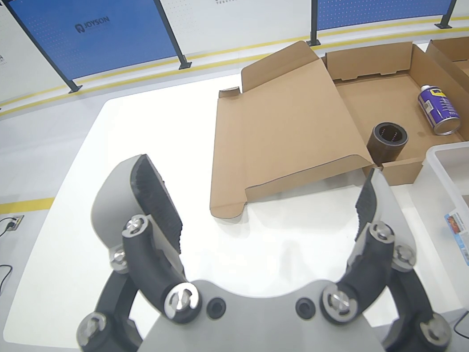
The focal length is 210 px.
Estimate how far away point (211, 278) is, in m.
0.30
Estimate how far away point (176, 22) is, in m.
2.12
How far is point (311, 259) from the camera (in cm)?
29.8
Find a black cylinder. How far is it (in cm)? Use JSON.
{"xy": [387, 139], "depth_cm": 34.0}
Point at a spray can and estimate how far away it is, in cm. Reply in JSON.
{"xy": [443, 118], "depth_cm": 36.1}
